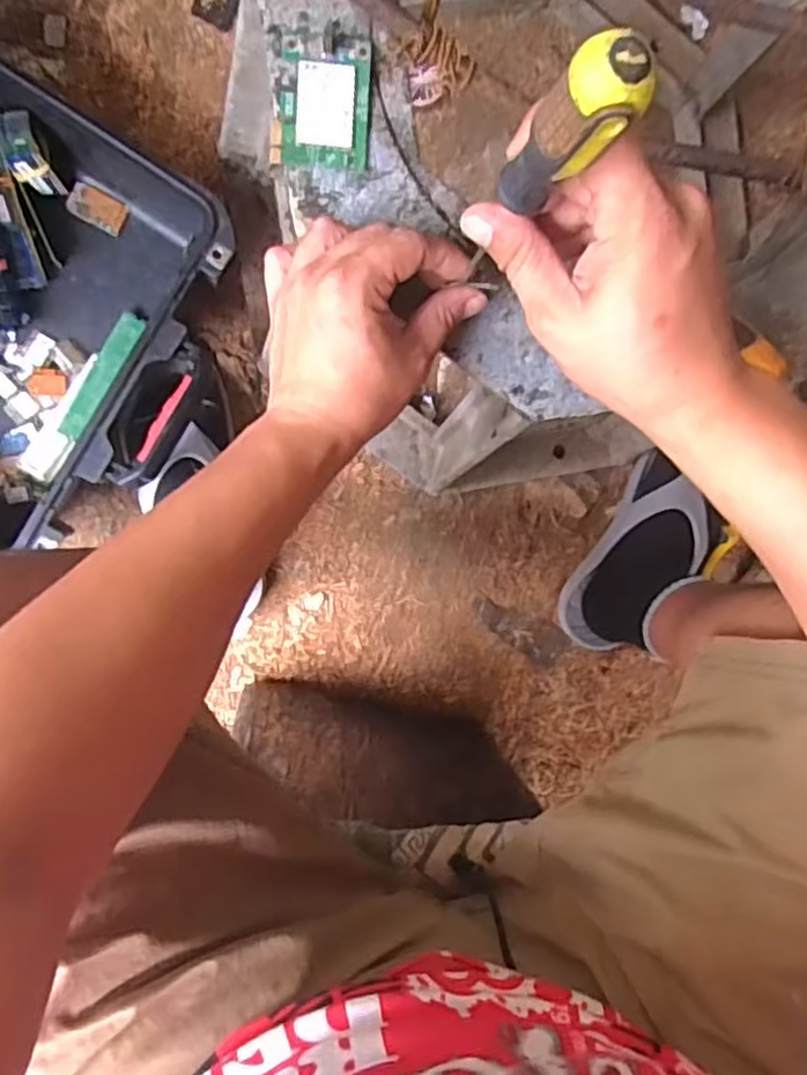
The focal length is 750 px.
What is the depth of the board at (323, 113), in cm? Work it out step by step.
Endpoints: (348, 39), (348, 171)
Physical size ≈ 6.8 cm
Size in the image = 171 - 39 = 132 px
Distance from the camera = focal length * physical size / size in the image = 750 * 6.8 / 132 = 38.6 cm
